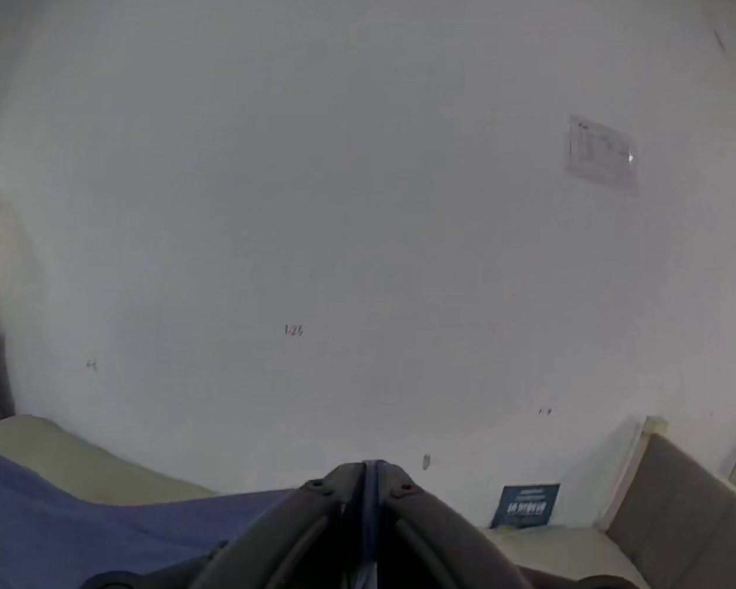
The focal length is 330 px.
depth of point <287, 450> (cm) = 72.8
point <481, 243> ↔ point <109, 293> distance (cm) = 93.3
depth of point <653, 233> (cm) = 64.4
point <287, 450> to point <214, 99> dist (cm) = 86.5
point <481, 243> z-depth (cm) = 67.3
measured depth of point <436, 470> (cm) = 71.8
point <653, 233> / point <398, 26> distance (cm) = 80.7
